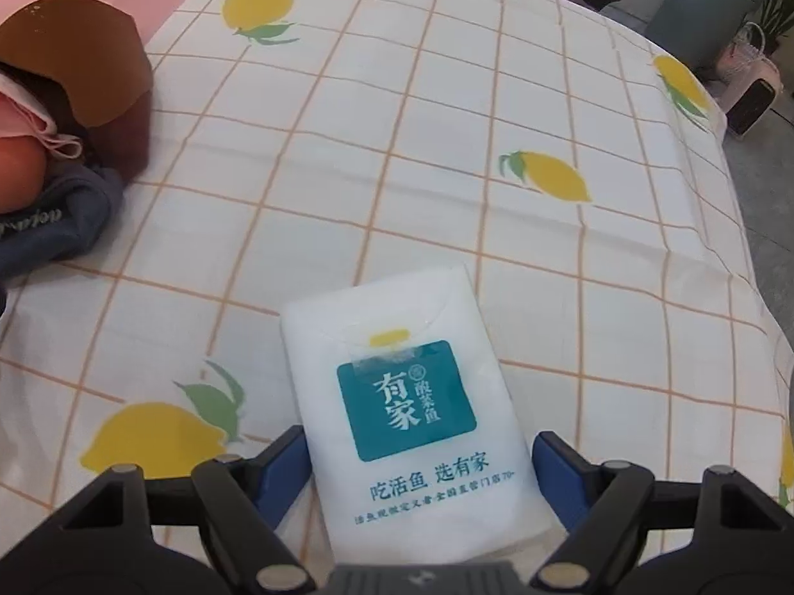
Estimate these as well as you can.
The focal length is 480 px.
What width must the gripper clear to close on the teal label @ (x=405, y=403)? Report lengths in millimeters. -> 33 mm, roughly.
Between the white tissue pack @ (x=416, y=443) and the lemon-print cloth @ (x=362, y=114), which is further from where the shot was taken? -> The lemon-print cloth sits farther back.
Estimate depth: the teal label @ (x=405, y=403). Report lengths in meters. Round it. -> Estimated at 0.13 m.
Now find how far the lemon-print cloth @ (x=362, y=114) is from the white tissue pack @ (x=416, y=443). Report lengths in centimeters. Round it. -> I get 17 cm.
